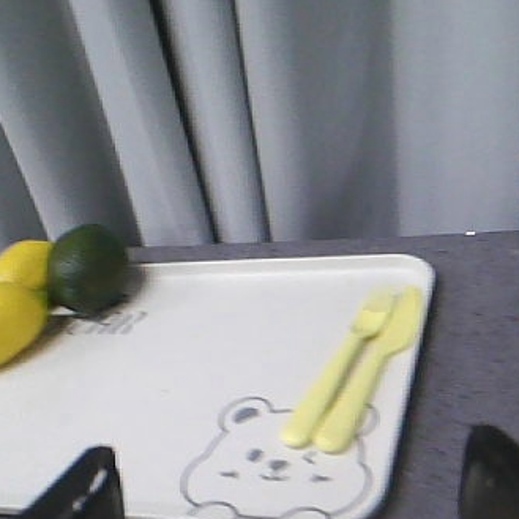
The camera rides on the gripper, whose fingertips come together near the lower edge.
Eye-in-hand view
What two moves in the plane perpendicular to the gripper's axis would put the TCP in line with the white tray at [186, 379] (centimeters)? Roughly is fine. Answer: 7 centimeters left and 19 centimeters down
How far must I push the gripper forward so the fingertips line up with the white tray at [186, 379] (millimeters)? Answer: approx. 395 millimeters
